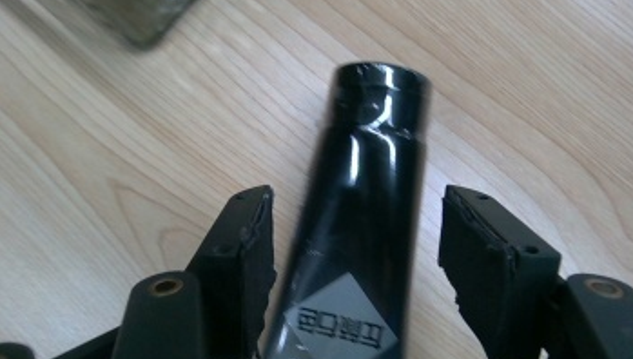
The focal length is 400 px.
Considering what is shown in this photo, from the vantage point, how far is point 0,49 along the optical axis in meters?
0.183

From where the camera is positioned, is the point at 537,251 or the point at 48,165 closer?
the point at 537,251

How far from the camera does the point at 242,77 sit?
0.176 m

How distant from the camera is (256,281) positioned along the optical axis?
81 mm

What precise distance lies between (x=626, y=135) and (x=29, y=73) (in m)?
0.262

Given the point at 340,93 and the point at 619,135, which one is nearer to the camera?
the point at 340,93

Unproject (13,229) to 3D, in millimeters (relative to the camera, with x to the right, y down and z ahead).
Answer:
(-128, 21, 167)

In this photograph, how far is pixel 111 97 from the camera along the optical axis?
0.177 meters

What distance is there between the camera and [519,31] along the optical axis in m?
0.175

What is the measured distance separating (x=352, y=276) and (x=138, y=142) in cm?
11.1

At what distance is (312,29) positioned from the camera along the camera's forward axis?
0.179 metres

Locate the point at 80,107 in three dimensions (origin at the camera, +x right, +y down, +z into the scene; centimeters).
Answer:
(-10.4, -3.2, 17.6)

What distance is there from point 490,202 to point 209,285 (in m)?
0.064

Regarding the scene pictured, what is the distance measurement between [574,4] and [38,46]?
242 mm

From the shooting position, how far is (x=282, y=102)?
173 millimetres

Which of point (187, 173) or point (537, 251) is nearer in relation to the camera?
point (537, 251)

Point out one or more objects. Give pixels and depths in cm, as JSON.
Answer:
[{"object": "black tube", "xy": [361, 240], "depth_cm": 12.6}]

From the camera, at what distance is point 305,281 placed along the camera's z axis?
127 mm
